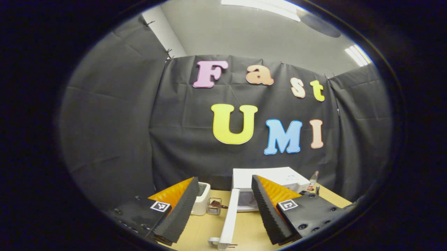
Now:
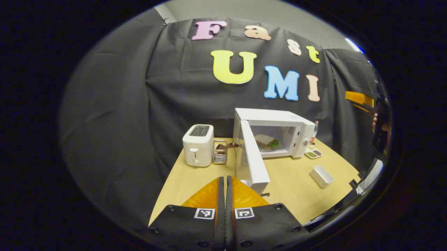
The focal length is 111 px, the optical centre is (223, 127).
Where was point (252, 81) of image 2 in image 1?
[252, 139]
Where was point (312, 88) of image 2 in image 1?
[315, 134]
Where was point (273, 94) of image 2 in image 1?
[274, 151]
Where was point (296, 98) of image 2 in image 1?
[298, 150]
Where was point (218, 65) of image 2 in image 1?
[218, 122]
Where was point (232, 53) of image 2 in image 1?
[232, 107]
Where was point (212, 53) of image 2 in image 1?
[212, 107]
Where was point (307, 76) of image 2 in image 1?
[311, 121]
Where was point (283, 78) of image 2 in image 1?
[285, 131]
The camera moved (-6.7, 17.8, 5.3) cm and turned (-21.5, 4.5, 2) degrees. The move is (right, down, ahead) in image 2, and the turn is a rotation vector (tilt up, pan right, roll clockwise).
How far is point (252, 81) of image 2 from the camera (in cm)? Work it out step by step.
Same point in image 1: (252, 139)
Lens distortion: too large to triangulate
Depth ≈ 76.3 cm
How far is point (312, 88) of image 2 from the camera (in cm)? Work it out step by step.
Same point in image 1: (315, 134)
Lens distortion: too large to triangulate
Depth ≈ 79.1 cm
